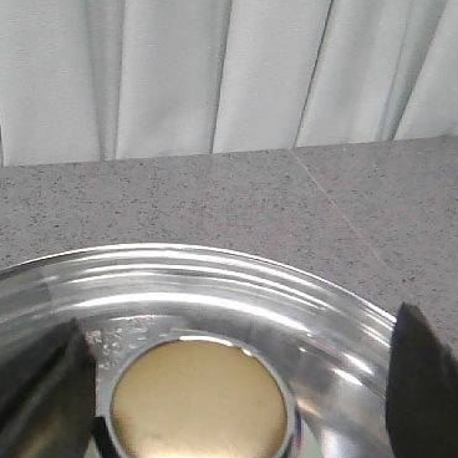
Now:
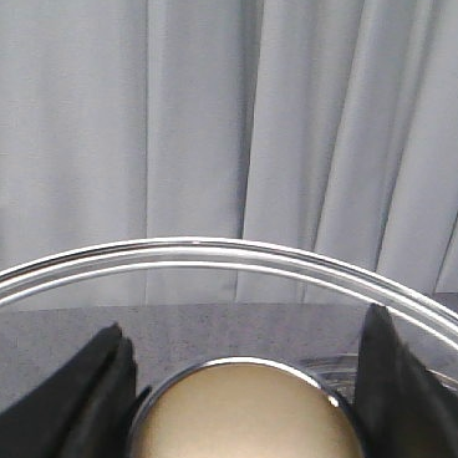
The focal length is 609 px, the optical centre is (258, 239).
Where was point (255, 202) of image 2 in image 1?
[2, 1]
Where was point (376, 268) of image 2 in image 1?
[216, 114]
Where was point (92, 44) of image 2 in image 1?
out of view
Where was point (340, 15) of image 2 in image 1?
out of view
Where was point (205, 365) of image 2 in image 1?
moved
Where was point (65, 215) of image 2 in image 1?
out of view
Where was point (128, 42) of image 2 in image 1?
out of view
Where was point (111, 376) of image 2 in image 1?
on the gripper
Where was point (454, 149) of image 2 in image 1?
out of view
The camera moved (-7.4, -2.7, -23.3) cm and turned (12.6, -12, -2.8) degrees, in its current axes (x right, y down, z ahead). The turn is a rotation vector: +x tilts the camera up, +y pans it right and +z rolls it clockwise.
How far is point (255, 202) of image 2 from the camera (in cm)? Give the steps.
Same point in image 1: (2, 1)
Lens distortion: small
Without the rotation = (2, 1) rotated by (-12.6, 12, 2.8) degrees = (159, 147)
Disparity in x = 159 - 255 = -96 px
Pixels from centre = 159 - 258 = -99 px
Depth = (focal length · move right - pixels from centre · move ahead) / disparity = (609 · (-7.4) - (-99) · (-23.3)) / (-96) = (-4506.6 - 2306.7) / (-96) = -6813.3 / (-96) = 71.0 cm
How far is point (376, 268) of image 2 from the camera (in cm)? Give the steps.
Same point in image 1: (216, 114)
Lens distortion: small
Without the rotation = (216, 114) rotated by (-12.6, 12, 2.8) degrees = (347, 251)
Disparity in x = 347 - 376 = -29 px
Pixels from centre = 347 - 258 = 89 px
Depth = (focal length · move right - pixels from centre · move ahead) / disparity = (609 · (-7.4) - 89 · (-23.3)) / (-29) = (-4506.6 - (-2073.7)) / (-29) = -2432.9 / (-29) = 83.9 cm
